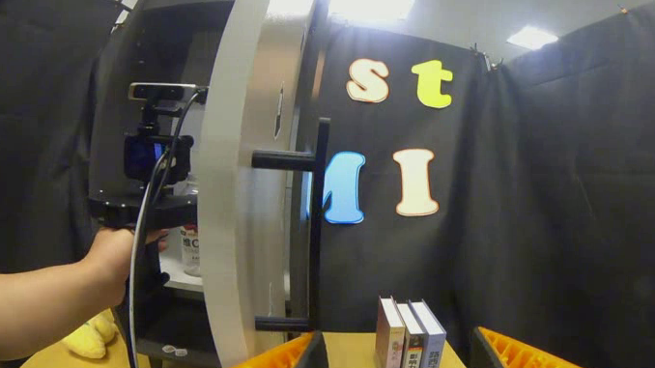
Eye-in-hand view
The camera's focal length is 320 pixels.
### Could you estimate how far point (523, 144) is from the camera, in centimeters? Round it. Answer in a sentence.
Its depth is about 96 centimetres.

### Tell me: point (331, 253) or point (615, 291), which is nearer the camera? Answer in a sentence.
It's point (615, 291).

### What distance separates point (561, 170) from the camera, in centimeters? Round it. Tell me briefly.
Roughly 76 centimetres.

